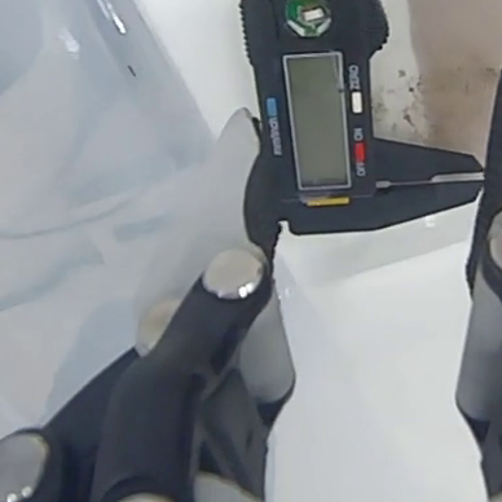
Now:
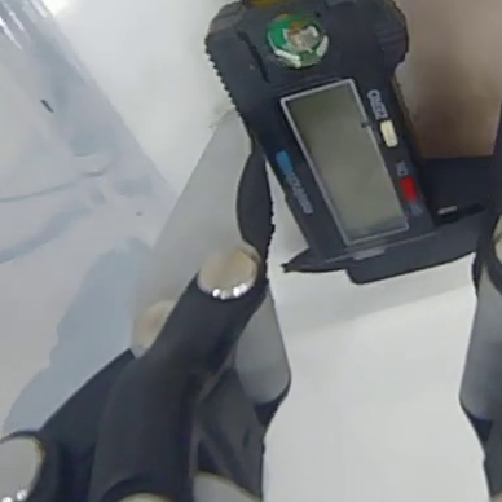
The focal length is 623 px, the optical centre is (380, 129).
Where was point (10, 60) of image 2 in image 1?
[112, 38]
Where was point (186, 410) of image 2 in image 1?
on the gripper
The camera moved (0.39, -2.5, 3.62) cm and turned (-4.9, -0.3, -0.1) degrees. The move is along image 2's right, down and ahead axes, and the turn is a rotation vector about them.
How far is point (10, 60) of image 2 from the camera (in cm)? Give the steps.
In image 1: (112, 38)
Lens distortion: too large to triangulate
Estimated depth ~ 11.9 cm
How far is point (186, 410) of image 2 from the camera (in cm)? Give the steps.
In image 1: it moves with the camera, so can't triangulate
Estimated depth ~ 7.0 cm
